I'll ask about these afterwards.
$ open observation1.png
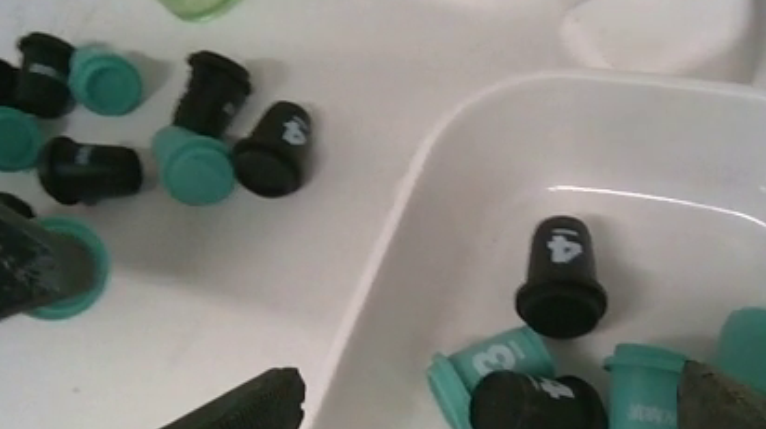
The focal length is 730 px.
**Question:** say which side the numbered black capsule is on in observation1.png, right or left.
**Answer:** right

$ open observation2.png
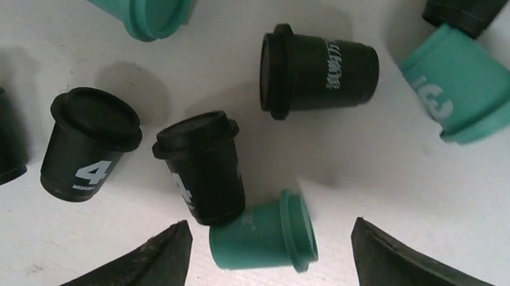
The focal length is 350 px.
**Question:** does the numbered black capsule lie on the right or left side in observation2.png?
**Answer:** left

